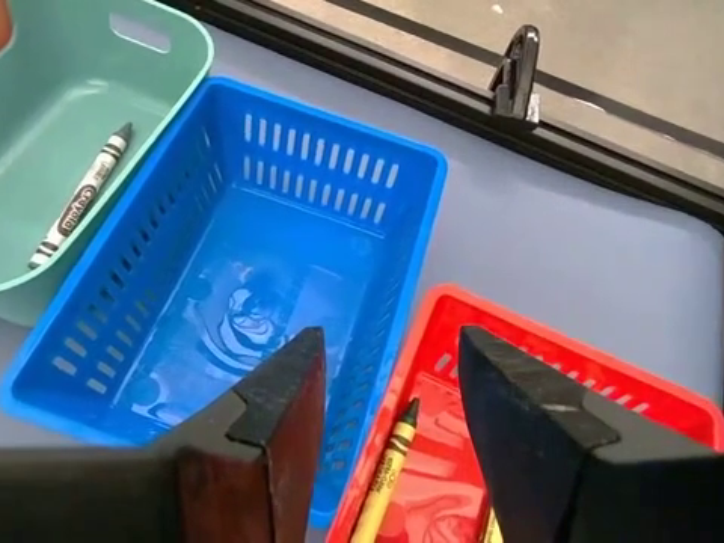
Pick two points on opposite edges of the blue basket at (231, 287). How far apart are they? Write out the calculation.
True size ≈ 11.2 cm
Opposite edges: (99, 236), (399, 346)
Size in the image = √((399 − 99)² + (346 − 236)²) = 320 px
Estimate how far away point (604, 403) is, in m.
0.068
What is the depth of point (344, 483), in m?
0.149
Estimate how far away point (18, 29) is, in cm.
23.0
